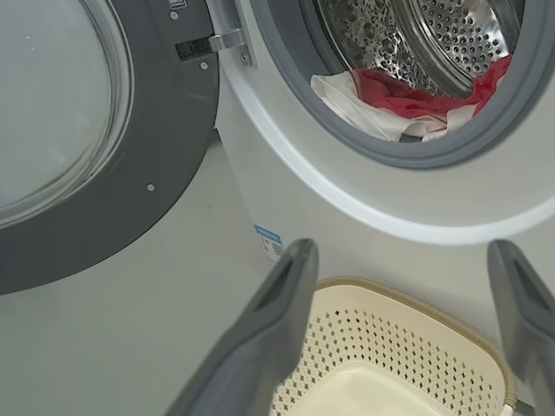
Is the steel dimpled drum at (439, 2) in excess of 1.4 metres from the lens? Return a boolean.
False

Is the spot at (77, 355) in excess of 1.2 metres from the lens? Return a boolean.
False

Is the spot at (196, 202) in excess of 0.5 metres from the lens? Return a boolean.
True

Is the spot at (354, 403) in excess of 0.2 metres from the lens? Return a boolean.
True

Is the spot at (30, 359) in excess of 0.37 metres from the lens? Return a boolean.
True

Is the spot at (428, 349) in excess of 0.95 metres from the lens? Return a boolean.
False

